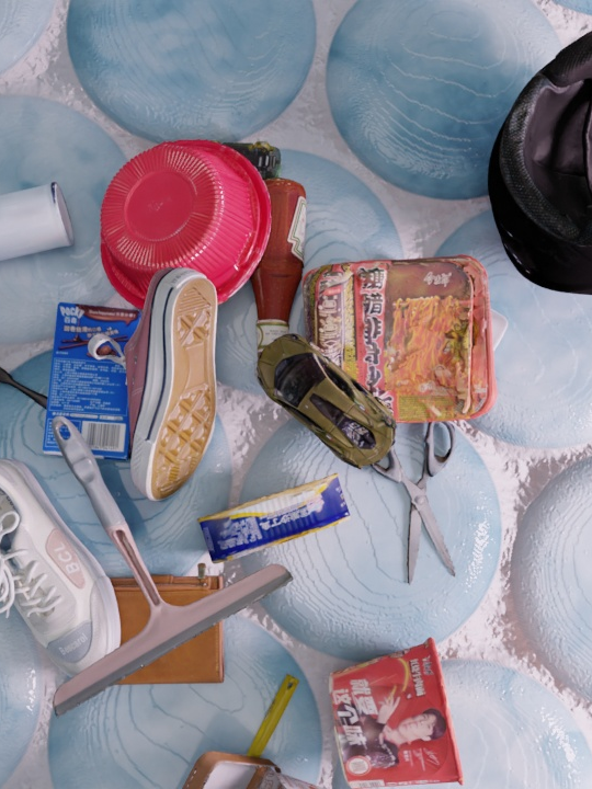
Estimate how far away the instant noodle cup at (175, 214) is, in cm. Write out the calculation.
Endpoints: (100, 221), (271, 221)
Physical size: about 17.3 cm
Size in pixels = 271 - 100 = 171 px
Focal length: about 1010 px
Distance = focal length * physical size / size in pixels = 1010 * 17.3 / 171 = 102.2 cm
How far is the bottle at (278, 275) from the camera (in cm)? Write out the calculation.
Endpoints: (288, 178), (261, 352)
Physical size: about 18.3 cm
Size in pixels = sqrt((288 - 261)^2 + (352 - 178)^2) = 176 px
Distance = focal length * physical size / size in pixels = 1010 * 18.3 / 176 = 105.0 cm
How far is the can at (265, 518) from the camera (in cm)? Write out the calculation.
Endpoints: (205, 542), (344, 496)
Physical size: about 14.6 cm
Size in pixels = sqrt((344 - 205)^2 + (542 - 496)^2) = 146 px
Distance = focal length * physical size / size in pixels = 1010 * 14.6 / 146 = 101.0 cm
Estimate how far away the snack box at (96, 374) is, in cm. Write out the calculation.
Endpoints: (110, 307), (98, 457)
Physical size: about 15.4 cm
Size in pixels = sqrt((110 - 98)^2 + (457 - 307)^2) = 150 px
Distance = focal length * physical size / size in pixels = 1010 * 15.4 / 150 = 103.7 cm
